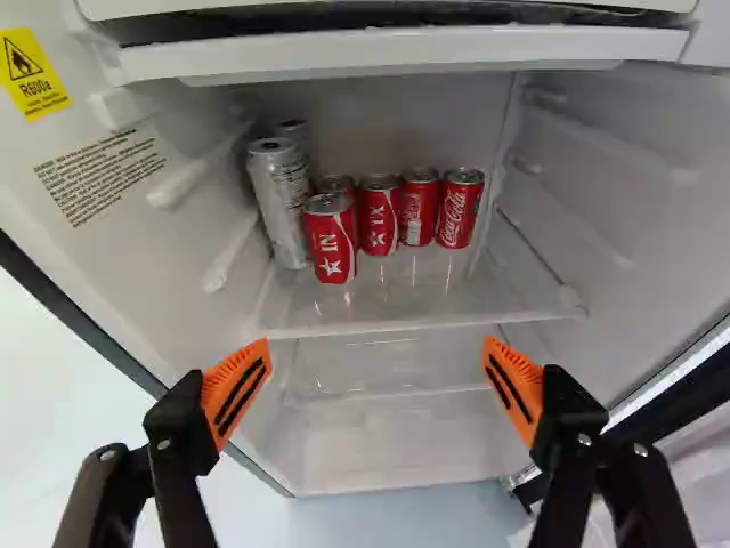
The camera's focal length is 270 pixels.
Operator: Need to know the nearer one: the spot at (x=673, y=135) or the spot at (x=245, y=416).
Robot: The spot at (x=673, y=135) sits closer.
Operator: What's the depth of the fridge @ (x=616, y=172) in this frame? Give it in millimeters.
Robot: 256 millimetres or so.
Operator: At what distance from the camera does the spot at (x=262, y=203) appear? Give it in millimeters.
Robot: Maybe 313 millimetres.
